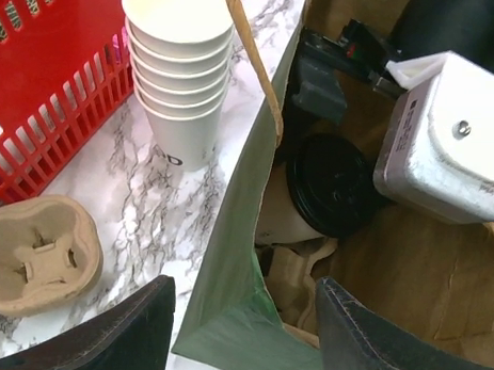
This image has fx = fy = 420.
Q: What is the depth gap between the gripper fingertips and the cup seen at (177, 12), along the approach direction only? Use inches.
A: 10.2 inches
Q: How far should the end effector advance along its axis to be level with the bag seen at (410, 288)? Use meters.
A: 0.073 meters
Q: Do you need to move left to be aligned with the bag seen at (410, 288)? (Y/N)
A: N
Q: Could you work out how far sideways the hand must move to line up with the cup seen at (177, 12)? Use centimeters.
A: Left: 5.9 centimeters
